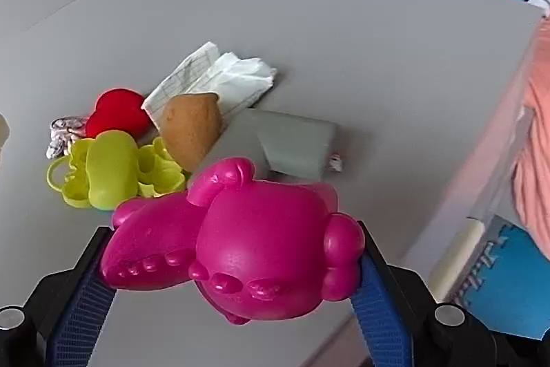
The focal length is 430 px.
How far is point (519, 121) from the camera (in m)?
0.59
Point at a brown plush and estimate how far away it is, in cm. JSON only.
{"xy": [189, 121], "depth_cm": 21.9}
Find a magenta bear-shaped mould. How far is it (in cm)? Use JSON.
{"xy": [266, 249], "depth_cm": 9.0}
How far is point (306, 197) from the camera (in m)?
0.10
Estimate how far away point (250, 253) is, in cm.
9.0
